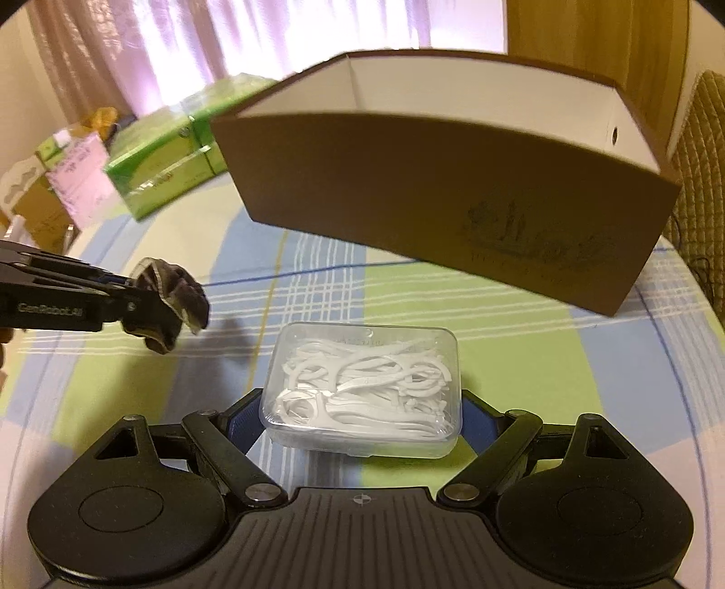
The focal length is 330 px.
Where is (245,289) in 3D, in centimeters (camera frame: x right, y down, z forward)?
(-9.6, -2.0, 27.0)

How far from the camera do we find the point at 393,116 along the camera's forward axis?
16.6cm

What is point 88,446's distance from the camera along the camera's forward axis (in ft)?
0.635

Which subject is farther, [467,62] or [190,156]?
[190,156]

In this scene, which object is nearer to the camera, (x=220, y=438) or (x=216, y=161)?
(x=220, y=438)

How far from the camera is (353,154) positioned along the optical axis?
202mm

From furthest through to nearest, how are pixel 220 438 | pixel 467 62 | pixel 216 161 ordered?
pixel 216 161 > pixel 467 62 > pixel 220 438

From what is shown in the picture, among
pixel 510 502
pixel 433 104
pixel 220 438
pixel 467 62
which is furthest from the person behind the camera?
pixel 433 104

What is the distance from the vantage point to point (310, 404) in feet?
0.415

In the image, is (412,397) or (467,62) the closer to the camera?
(412,397)

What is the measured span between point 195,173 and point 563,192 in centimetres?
42.9

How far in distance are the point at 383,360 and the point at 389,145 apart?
129 mm

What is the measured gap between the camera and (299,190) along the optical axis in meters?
0.255

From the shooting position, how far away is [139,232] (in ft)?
1.208

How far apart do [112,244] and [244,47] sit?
3.895 ft

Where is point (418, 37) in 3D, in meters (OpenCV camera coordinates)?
(0.226, -1.098, 1.002)

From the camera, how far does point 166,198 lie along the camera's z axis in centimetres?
38.9

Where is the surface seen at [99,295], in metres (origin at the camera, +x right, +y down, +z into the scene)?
(-0.121, -0.008, 0.122)

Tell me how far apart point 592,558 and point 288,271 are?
26.9cm

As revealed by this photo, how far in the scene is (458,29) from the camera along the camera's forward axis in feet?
2.747

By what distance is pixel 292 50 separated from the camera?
1.064 m

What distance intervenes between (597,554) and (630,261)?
18.8cm

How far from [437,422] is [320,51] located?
1.479m
